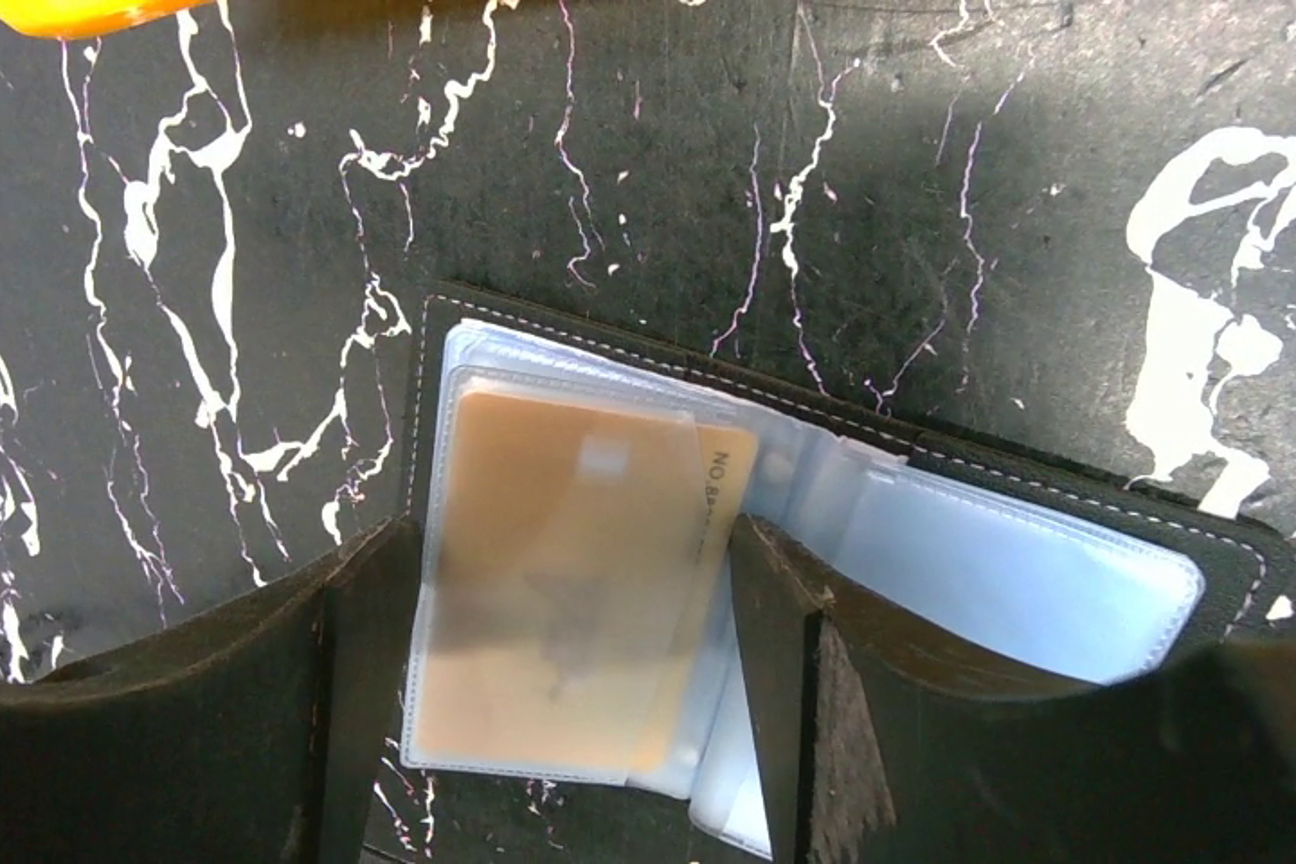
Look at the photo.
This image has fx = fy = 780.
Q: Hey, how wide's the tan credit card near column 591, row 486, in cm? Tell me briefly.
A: 5.2 cm or so.
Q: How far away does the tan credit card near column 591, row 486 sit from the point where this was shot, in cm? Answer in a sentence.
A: It's roughly 14.4 cm from the lens.
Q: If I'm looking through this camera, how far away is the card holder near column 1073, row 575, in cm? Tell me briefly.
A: Close to 12.6 cm.
